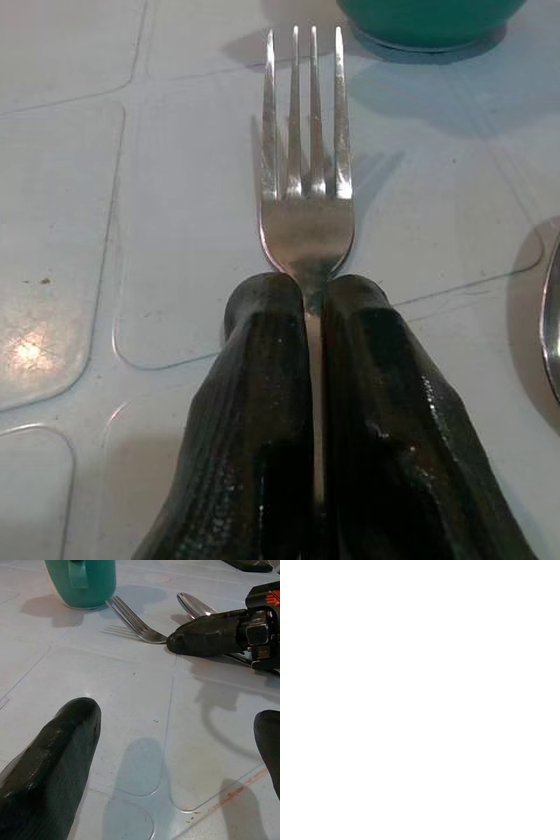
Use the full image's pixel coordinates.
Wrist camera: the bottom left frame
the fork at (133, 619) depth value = 10.2 inches
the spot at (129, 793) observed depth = 4.7 inches
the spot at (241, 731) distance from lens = 5.9 inches
